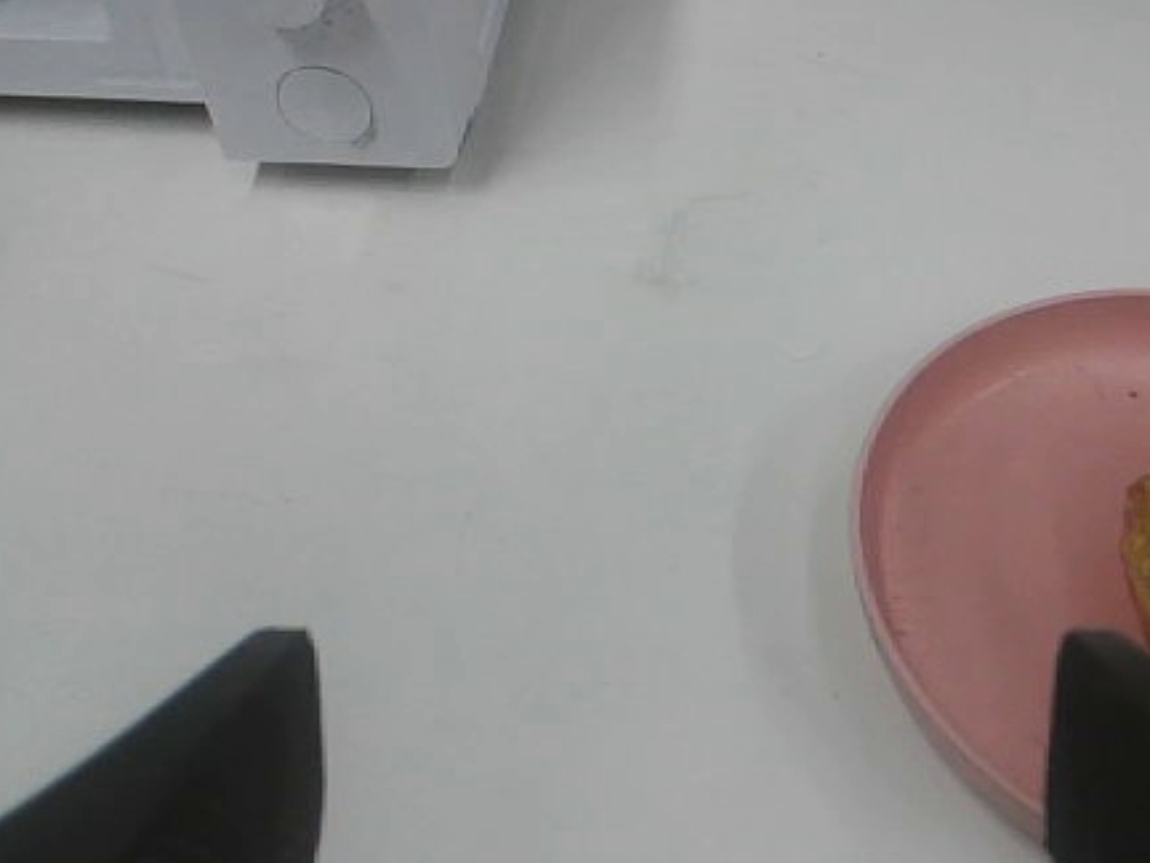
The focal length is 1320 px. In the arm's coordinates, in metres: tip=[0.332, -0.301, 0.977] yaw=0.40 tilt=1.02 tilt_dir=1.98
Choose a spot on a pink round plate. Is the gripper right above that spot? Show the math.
Pink round plate: at (1010, 510)
Spot straight below the gripper: below the image
Error right in the image ≈ 0.106 m
Error up in the image ≈ 0.173 m
Image right, in the arm's axes = (cos(yaw), sin(yaw)) = (cos(0.40), sin(0.40)) = (0.921, 0.389)
Image up, in the arm's axes = (-sin(yaw), cos(yaw)) = (-0.389, 0.921)
Move = error right · image right + error up · image up = 0.106 · (0.921, 0.389) + 0.173 · (-0.389, 0.921) = (0.030, 0.201) m
New position = tip + move = (0.332, -0.301) + (0.030, 0.201) = (0.362, -0.100) m
Length of the move = √(0.030² + 0.201²) = 0.203 m
Lined up (within 0.02 m)? 0.203 ≥ 0.02, so no
